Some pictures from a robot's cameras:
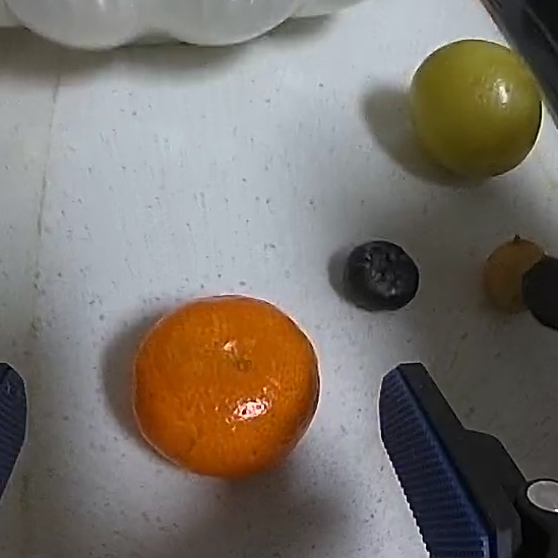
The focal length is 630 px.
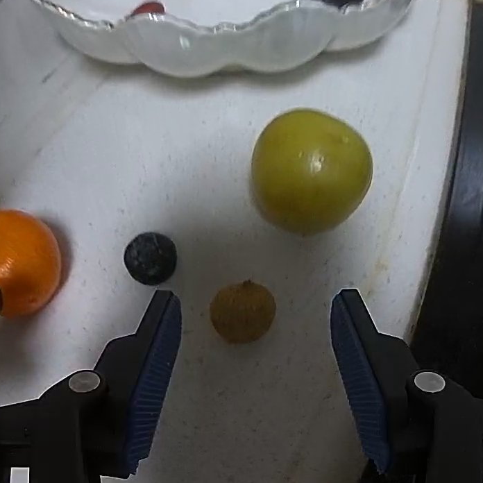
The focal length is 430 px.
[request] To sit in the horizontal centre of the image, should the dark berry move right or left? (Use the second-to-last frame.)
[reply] Left
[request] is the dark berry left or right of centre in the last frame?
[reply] Left
